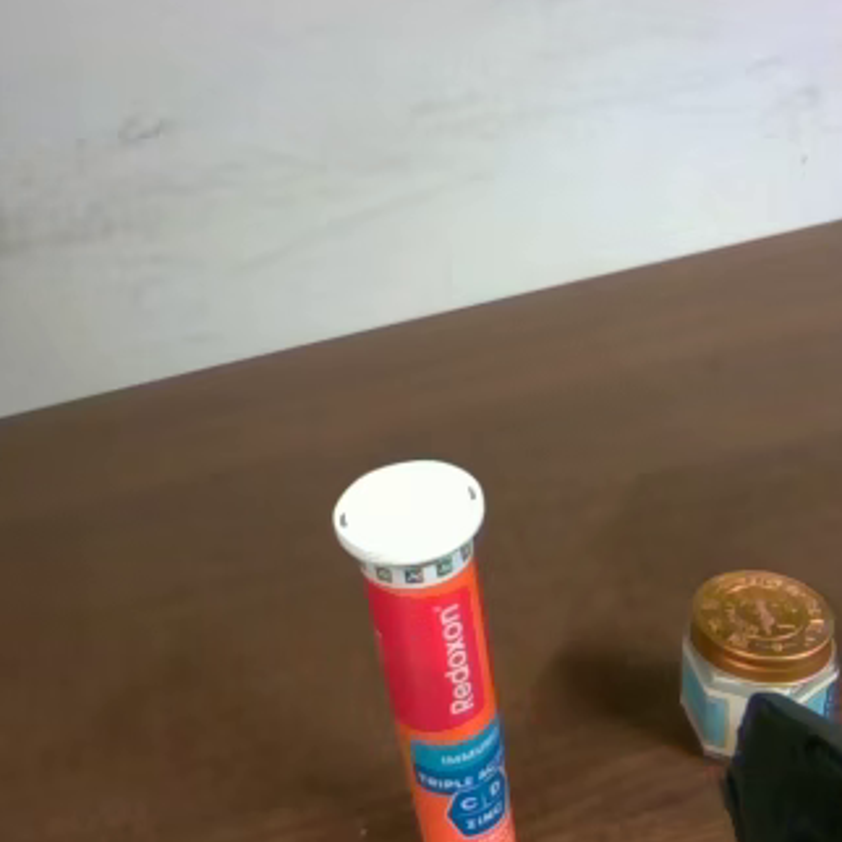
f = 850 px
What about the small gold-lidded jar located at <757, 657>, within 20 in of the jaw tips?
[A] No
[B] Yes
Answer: B
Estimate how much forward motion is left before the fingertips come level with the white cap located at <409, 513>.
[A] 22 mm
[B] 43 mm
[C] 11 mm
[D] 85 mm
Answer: D
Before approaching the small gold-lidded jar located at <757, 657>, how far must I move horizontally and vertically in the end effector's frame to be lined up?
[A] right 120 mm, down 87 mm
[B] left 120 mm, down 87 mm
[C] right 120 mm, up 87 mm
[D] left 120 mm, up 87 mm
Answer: A
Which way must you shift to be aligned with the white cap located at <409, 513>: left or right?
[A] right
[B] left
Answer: A
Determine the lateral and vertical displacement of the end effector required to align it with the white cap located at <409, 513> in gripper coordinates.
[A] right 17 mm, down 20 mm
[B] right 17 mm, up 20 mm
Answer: A
